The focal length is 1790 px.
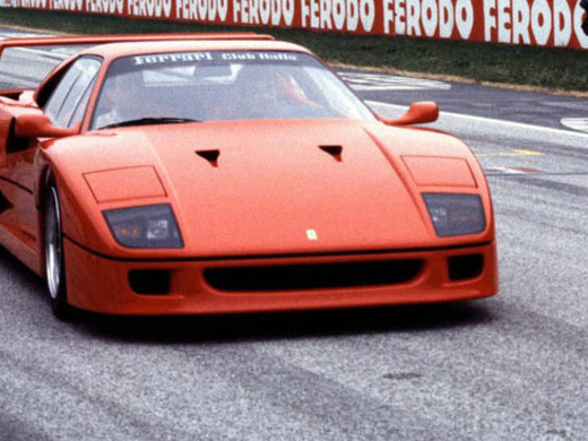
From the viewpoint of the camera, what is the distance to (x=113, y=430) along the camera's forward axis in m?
5.56

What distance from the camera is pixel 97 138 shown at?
25.1 feet

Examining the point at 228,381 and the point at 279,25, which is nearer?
the point at 228,381

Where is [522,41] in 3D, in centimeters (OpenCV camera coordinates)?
(356, -278, 2773)

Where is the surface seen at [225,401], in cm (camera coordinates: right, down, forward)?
(-23, 60, 591)

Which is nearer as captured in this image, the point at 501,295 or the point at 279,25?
the point at 501,295

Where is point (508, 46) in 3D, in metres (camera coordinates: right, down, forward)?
(3.35, -2.71, 27.89)

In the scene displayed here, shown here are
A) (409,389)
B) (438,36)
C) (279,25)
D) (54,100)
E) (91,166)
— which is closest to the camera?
(409,389)

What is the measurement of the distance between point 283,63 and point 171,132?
0.90 m

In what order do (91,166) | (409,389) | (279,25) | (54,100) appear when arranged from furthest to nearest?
(279,25) > (54,100) > (91,166) > (409,389)

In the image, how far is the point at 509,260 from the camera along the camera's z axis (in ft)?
29.2

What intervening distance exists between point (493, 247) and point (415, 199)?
388 mm

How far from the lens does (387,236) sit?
7014 millimetres

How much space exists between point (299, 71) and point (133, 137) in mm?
1083

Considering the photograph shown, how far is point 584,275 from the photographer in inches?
332

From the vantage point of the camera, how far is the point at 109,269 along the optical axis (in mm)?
6892

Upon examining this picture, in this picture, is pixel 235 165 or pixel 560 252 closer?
pixel 235 165

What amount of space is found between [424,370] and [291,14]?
29.4m

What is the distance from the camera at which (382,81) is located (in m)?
24.1

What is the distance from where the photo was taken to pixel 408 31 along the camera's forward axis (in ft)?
102

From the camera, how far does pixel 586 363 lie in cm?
644

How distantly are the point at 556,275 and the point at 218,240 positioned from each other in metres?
2.19

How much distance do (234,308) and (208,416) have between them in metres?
1.19
